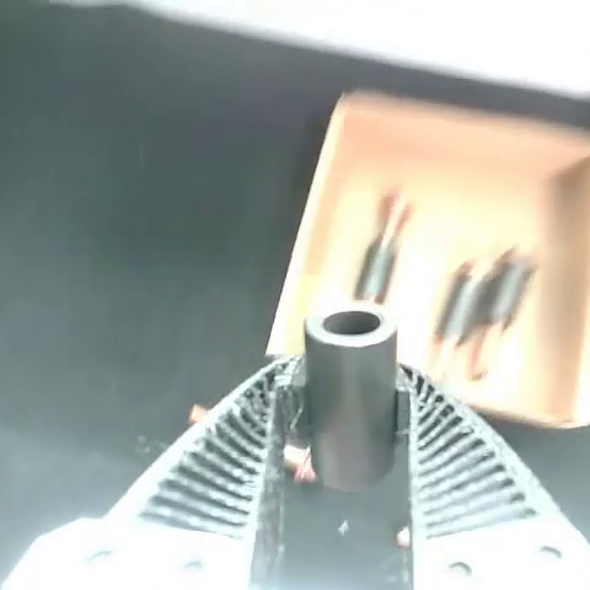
| the cardboard box near (462, 121) → the sleeve near (350, 418) length | 0.23 m |
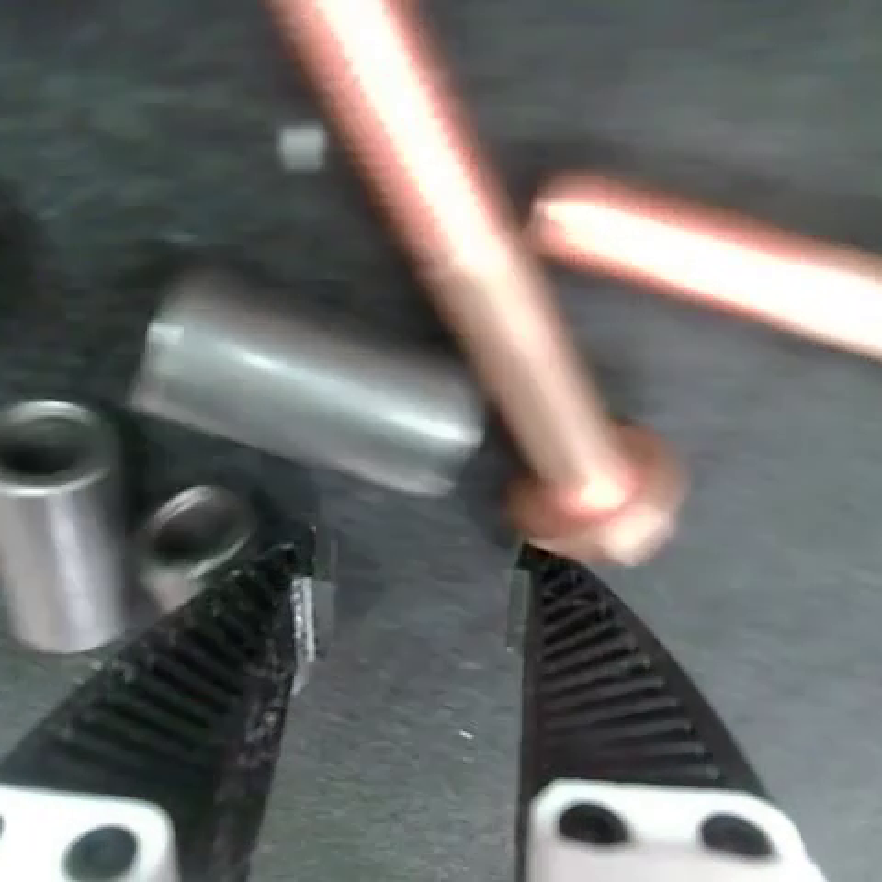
| the bolt near (452, 239) → the sleeve near (305, 381) length | 0.02 m |
